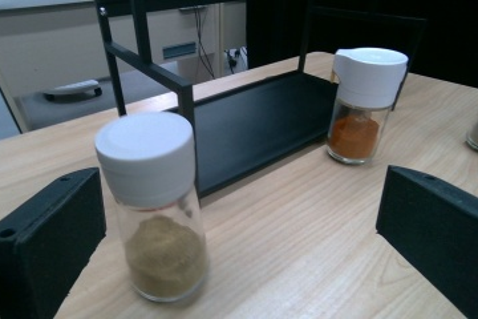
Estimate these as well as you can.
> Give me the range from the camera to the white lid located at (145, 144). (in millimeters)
180 mm
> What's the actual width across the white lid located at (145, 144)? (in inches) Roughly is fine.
2 in
